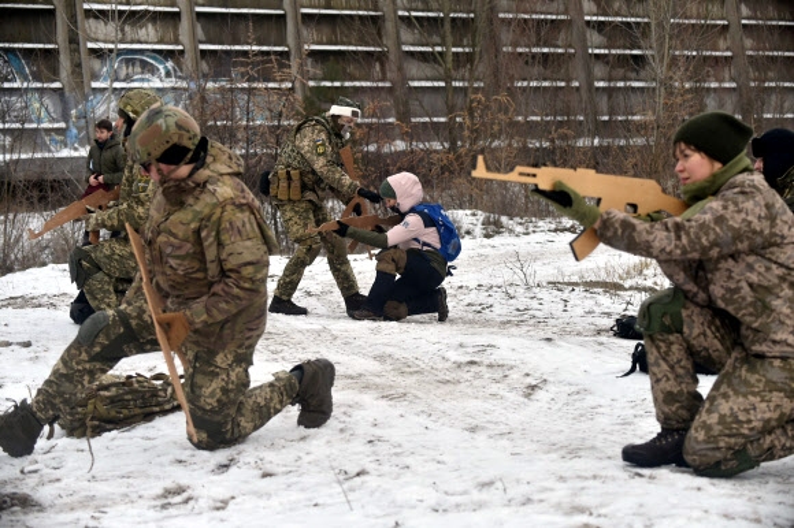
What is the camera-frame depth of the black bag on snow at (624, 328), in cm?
732.4
